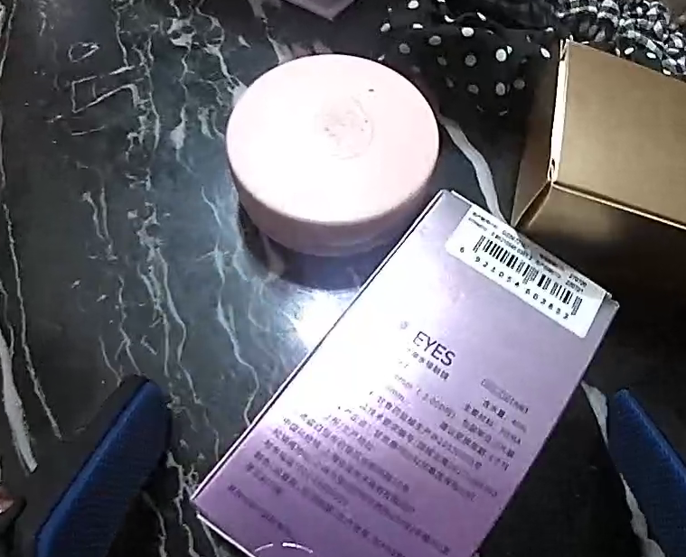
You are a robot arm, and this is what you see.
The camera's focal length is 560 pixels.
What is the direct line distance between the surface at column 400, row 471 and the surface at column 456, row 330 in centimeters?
3.1
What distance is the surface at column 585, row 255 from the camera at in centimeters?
12.1
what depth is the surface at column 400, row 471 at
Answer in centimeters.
10.1
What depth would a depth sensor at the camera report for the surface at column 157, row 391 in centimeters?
11.3
